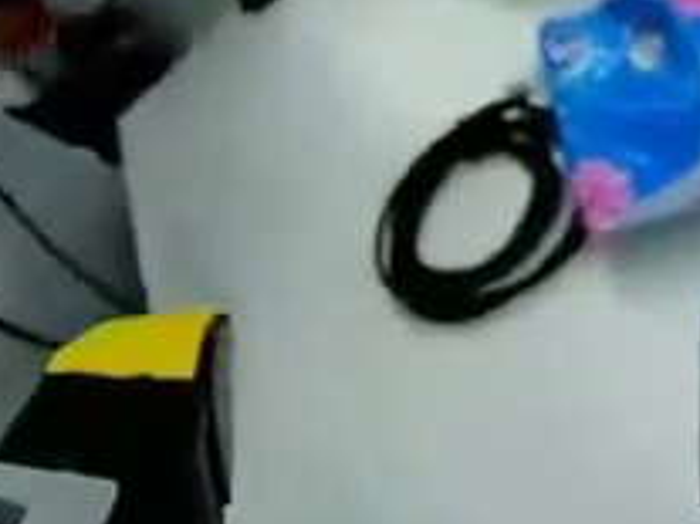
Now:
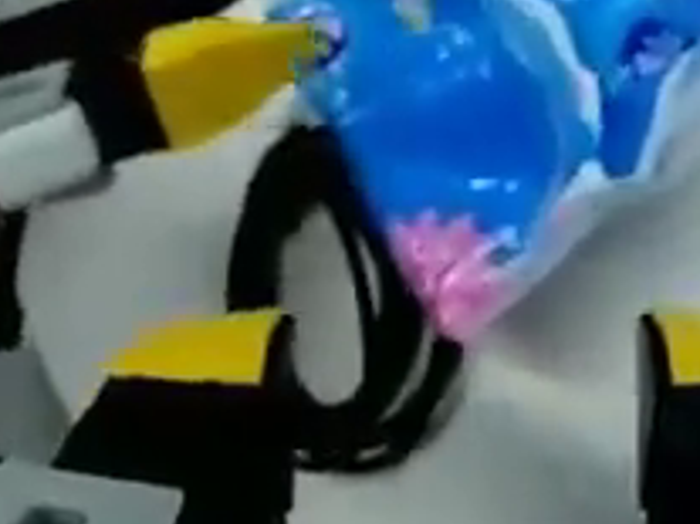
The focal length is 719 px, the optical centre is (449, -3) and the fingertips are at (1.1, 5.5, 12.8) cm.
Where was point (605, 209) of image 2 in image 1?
out of view
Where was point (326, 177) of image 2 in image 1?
[525, 133]
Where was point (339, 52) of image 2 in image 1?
[578, 63]
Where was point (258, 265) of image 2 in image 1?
[432, 171]
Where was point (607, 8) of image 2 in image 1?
out of view
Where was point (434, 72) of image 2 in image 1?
[641, 97]
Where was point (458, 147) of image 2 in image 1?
[636, 139]
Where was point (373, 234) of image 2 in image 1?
[547, 173]
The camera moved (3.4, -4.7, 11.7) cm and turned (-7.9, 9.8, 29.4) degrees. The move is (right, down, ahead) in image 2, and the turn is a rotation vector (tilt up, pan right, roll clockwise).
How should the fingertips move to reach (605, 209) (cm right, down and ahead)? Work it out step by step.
Same point in image 1: out of view, so can't triangulate
Depth by eye ≈ 12.5 cm
Right of the camera ≈ 2.8 cm
Down from the camera ≈ 3.9 cm
From the fingertips = (right, down, depth) - fingertips = (2.8, 3.9, 12.5) - (1.1, 5.5, 12.8) = (1.7, -1.6, -0.3) cm
Between the fingers? maybe
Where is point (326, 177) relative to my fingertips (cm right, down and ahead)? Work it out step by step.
Same point in image 1: (525, 133)
Lens distortion: small
With the camera's turn undone = (525, 133) rotated by (7.9, -9.8, -29.4) degrees = (438, 13)
Shift in y = 13 - 177 = -164 px
Pixels from centre = 13 - (-3) = 16 px
Depth = (focal length * move down - pixels from centre * move ahead) / shift = (719 * (-4.7) - 16 * 11.7) / (-164) = (-3379.3 - 187.2) / (-164) = -3566.5 / (-164) = 21.7 cm
Right of the camera ≈ -3.9 cm
Down from the camera ≈ 5.7 cm
From the fingertips = (right, down, depth) - fingertips = (-3.9, 5.7, 21.7) - (1.1, 5.5, 12.8) = (-5.0, 0.2, 8.9) cm
Between the fingers? no
